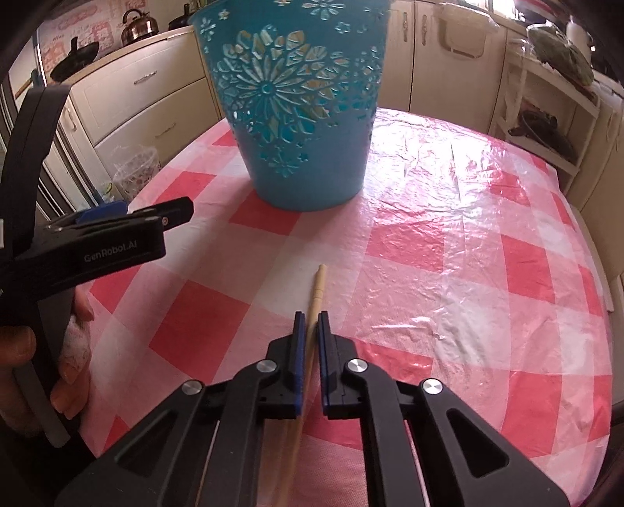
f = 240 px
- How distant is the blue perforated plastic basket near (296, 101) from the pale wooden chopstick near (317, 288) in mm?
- about 108 mm
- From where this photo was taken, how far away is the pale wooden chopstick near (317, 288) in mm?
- about 143 mm
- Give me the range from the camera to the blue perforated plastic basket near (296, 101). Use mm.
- about 107 mm
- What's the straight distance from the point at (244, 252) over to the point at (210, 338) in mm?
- about 65 mm
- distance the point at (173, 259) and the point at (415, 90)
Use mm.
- about 1059 mm
